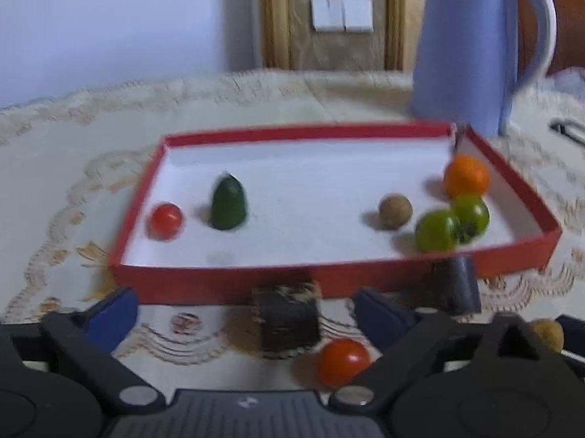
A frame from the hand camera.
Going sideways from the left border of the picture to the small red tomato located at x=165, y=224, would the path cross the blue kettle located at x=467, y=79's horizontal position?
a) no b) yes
a)
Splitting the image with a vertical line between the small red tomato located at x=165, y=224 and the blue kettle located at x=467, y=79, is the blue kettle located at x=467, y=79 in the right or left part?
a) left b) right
b)
